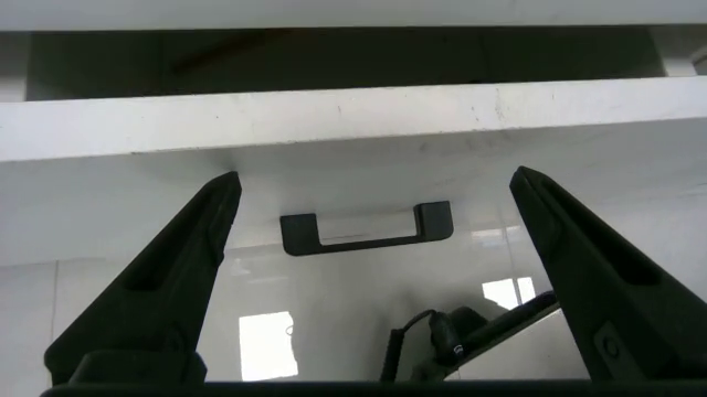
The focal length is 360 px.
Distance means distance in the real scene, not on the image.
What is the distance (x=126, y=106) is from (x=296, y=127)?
5.2 centimetres

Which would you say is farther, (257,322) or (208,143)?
(257,322)

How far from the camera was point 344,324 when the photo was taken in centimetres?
59.3

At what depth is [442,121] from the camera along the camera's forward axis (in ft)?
0.384

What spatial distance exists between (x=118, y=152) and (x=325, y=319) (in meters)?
0.527

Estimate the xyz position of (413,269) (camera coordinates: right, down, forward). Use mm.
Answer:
(107, 112, 625)

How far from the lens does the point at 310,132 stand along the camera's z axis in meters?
0.112

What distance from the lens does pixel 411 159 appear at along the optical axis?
137 mm

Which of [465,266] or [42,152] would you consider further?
[465,266]

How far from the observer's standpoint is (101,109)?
0.357 feet

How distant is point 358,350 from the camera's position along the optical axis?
23.18 inches

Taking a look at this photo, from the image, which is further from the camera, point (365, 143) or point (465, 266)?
point (465, 266)

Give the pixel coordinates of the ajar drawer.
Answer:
[354, 116]

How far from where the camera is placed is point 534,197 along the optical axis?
0.364 ft

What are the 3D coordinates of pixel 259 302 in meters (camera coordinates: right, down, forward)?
(-0.149, 0.157, 0.577)

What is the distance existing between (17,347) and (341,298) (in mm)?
469

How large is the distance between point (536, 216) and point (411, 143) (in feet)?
0.150

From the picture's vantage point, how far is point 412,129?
11.6cm
